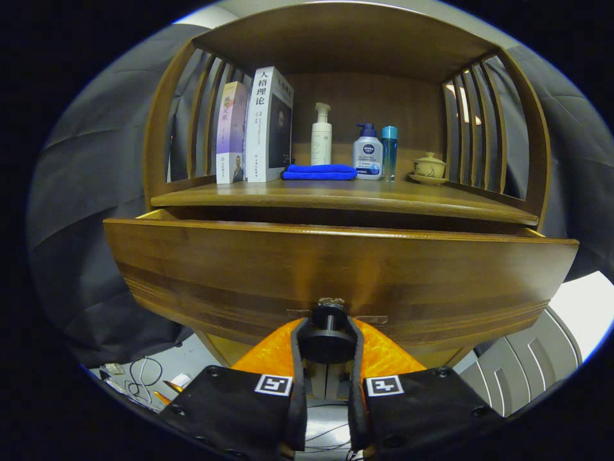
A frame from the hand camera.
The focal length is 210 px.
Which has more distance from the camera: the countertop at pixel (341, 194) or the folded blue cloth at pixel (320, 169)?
The folded blue cloth.
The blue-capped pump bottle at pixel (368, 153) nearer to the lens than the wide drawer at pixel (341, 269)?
No.
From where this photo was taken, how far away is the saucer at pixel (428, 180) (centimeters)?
~37.2 cm.
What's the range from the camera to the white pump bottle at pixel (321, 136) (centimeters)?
~40.6 cm.
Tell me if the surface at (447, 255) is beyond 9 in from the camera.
No.
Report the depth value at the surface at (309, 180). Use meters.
~0.342 m.
